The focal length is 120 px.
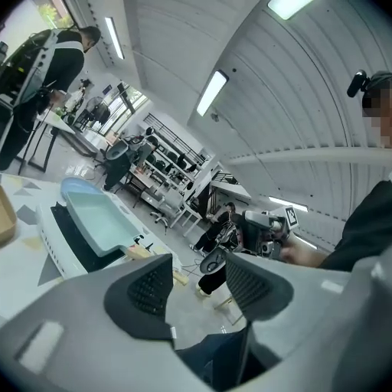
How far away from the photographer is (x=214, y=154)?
3.748 metres

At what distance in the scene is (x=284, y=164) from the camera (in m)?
2.121

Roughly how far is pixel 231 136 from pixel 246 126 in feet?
2.203

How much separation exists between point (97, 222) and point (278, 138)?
257.9cm

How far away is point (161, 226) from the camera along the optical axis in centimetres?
277.2

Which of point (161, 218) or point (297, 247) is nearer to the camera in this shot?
point (297, 247)

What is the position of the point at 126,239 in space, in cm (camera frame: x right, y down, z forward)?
(-20.0, 12.4, 29.4)

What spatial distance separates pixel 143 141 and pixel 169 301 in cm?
255.1

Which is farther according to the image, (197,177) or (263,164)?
(197,177)

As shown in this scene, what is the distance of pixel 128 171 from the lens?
2199mm

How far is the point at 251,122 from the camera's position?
74.86 inches

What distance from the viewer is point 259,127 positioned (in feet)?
6.067

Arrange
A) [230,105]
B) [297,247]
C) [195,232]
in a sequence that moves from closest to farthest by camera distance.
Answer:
[297,247] → [230,105] → [195,232]

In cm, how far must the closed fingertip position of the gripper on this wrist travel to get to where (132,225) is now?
31.1

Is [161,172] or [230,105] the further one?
[161,172]

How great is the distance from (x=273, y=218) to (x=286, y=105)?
1918 millimetres

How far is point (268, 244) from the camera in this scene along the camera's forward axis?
0.252 metres

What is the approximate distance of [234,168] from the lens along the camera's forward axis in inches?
157.34

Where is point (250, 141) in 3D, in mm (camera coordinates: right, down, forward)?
(1251, -1268, 2378)

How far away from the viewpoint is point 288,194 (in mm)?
2878

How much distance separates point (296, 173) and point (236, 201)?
3022mm

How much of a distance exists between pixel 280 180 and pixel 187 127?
3.174m

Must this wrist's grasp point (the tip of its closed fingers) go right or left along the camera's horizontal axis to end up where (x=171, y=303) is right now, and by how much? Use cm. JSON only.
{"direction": "left", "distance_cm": 30.7}

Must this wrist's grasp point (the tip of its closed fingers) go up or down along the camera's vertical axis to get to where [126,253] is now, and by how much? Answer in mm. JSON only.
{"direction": "down", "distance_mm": 79}

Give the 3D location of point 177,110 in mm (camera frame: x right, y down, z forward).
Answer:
(-598, -2688, 3165)

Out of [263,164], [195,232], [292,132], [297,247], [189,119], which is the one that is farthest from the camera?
[195,232]

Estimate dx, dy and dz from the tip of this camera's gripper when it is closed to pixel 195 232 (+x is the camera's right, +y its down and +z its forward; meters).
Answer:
(-0.027, 1.286, 4.037)
